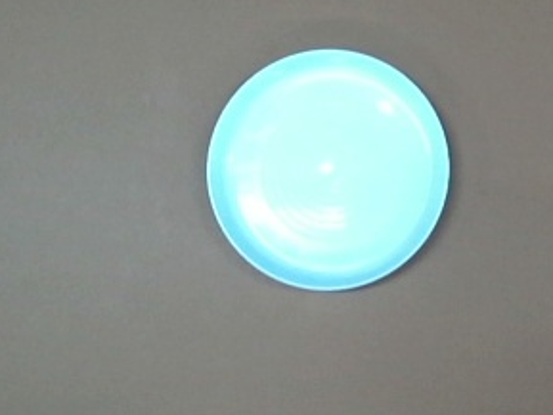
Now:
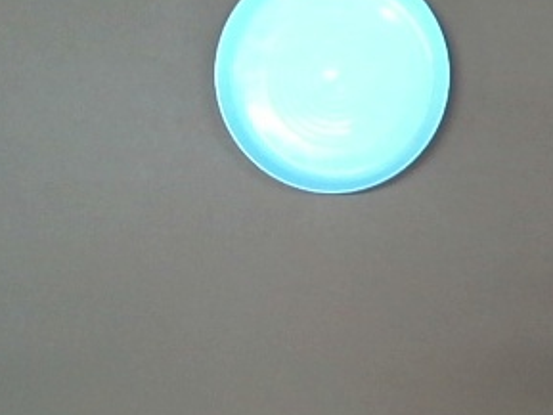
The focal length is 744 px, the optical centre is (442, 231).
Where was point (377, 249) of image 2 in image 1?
[371, 349]
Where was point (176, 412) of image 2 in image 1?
out of view
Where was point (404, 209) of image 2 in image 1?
[400, 307]
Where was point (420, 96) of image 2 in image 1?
[418, 190]
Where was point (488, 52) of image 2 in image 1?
[489, 146]
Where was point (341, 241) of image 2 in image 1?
[333, 340]
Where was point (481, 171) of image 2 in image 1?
[480, 267]
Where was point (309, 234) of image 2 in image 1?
[299, 332]
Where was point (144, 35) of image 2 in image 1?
[137, 125]
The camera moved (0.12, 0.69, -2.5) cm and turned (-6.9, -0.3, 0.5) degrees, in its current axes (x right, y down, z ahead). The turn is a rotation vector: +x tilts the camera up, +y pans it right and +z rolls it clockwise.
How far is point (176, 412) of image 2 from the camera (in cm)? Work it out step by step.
Match in image 1: out of view, so can't triangulate
Estimated depth ≈ 61.8 cm
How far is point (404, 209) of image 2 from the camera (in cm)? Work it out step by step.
Match in image 1: (400, 307)
Lens distortion: small
Without the rotation = (400, 307) rotated by (6.9, 0.3, -0.5) degrees = (404, 217)
Disparity in y = 217 − 209 = 8 px, too small to triangulate
Estimated depth ≈ 60.9 cm
